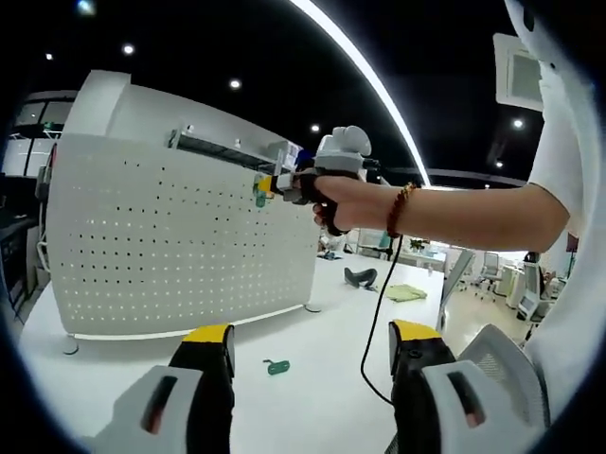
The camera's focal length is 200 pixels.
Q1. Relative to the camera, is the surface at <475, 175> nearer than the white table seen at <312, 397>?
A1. No

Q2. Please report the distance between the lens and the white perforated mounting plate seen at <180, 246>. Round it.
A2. About 32 cm

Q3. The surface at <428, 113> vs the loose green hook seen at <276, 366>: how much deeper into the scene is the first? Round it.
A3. About 209 cm

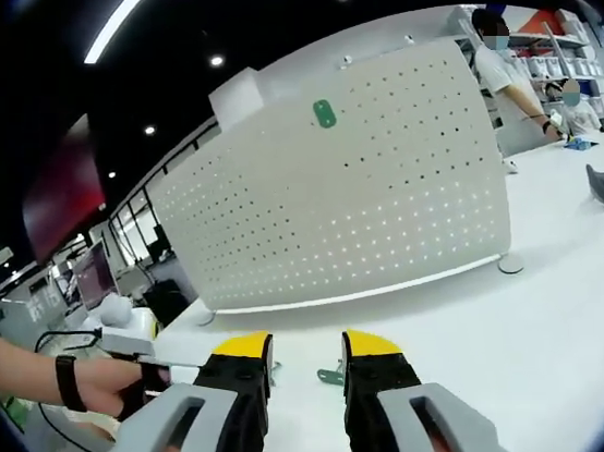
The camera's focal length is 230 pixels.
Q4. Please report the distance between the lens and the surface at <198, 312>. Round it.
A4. About 61 cm

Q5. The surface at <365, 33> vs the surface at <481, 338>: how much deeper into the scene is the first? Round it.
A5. About 181 cm

